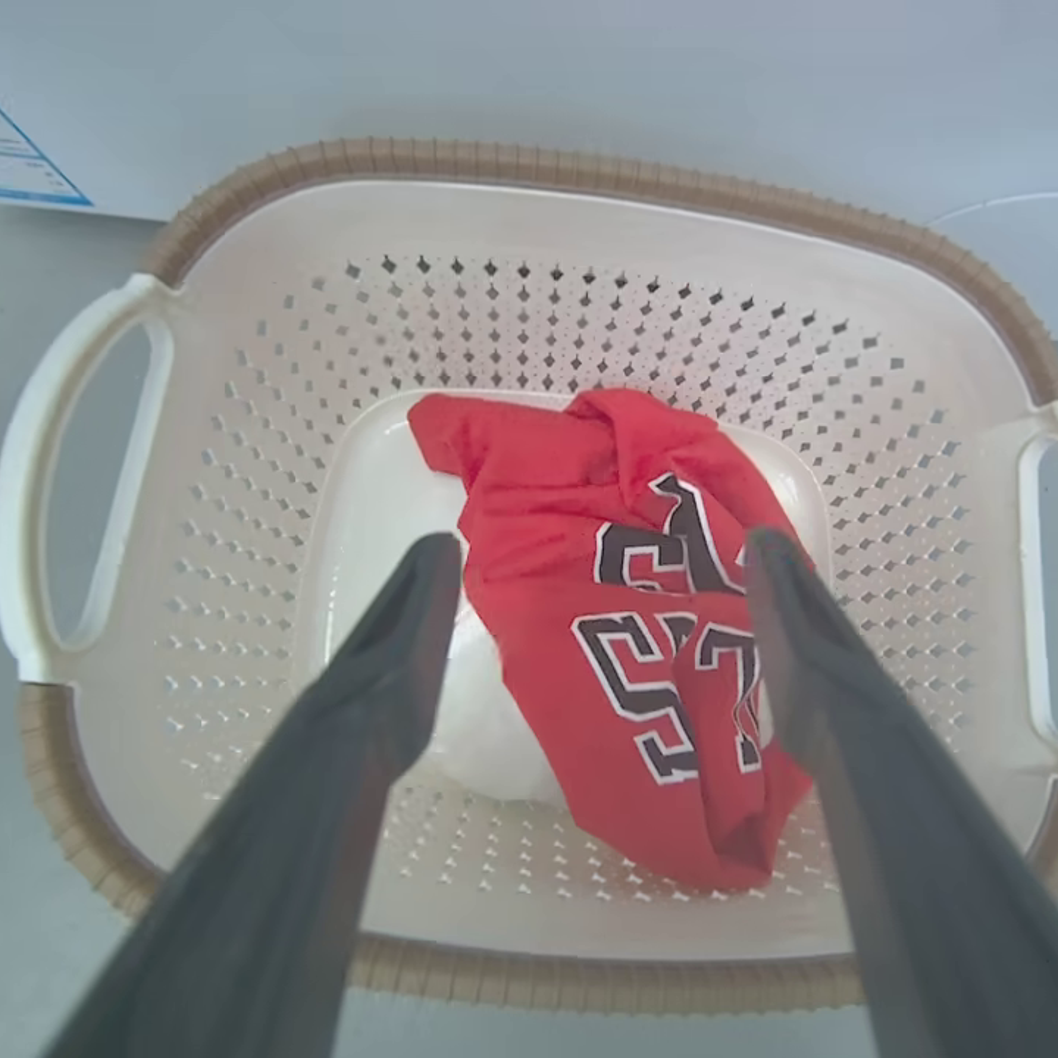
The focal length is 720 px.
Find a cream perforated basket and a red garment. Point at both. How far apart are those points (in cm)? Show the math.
Cream perforated basket: at (385, 269), depth ≈ 27.5 cm
Red garment: at (620, 497), depth ≈ 32.4 cm
Gap across the image ≈ 12.5 cm
Depth gap = 32.4 - 27.5 = 4.9 cm
Total distance = √(gap across the image² + depth gap²) = √(12.5² + 4.9²) = 13.4 cm
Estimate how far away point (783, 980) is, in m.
0.18
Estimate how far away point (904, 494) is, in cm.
30.1
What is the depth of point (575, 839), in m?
0.28
